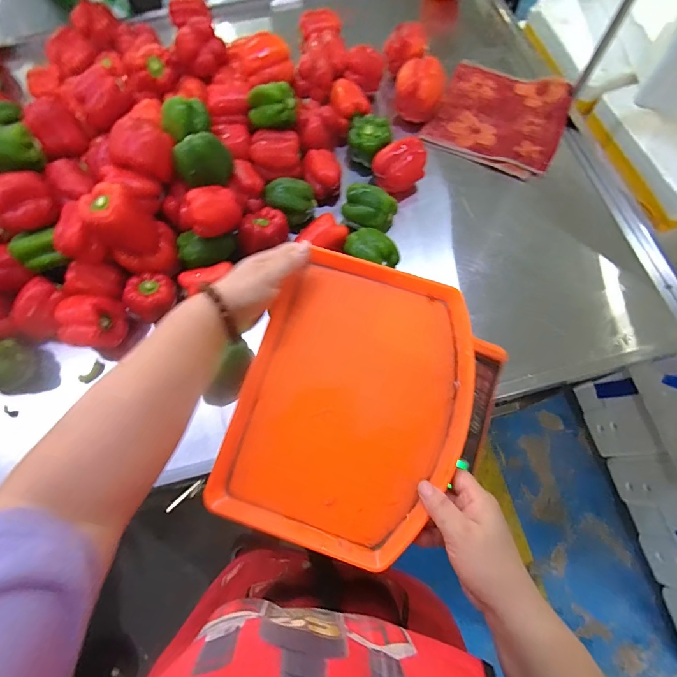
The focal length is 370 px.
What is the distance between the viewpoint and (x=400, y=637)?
11.07 inches

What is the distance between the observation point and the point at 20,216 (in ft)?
1.80

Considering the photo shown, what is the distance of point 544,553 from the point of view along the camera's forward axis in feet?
3.88

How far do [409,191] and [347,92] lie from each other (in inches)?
8.68

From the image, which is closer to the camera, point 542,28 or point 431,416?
point 431,416

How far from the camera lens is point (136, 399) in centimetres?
31.5

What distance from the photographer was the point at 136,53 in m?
0.70

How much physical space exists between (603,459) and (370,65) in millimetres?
1269

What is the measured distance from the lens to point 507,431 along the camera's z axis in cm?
130.7

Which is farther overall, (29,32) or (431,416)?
(29,32)

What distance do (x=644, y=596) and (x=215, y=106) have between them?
170.7 cm

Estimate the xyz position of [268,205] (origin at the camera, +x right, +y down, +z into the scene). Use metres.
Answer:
(-0.124, -0.237, 0.668)

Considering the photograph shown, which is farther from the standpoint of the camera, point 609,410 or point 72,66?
point 609,410

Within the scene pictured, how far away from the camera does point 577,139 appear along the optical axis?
76.2cm

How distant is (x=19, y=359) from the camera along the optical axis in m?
0.59

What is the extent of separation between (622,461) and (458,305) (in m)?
1.06

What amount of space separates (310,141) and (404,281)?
0.45m

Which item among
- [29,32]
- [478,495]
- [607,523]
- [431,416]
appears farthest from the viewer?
[607,523]

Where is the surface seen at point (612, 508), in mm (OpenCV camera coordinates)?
(873, 542, 1195)

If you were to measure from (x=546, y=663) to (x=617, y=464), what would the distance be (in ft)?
3.56

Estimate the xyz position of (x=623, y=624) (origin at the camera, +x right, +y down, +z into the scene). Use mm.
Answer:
(845, 849, 1112)

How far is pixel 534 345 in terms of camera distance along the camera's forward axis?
64.5 centimetres

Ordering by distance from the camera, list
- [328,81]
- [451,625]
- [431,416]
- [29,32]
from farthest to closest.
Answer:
[29,32], [328,81], [451,625], [431,416]
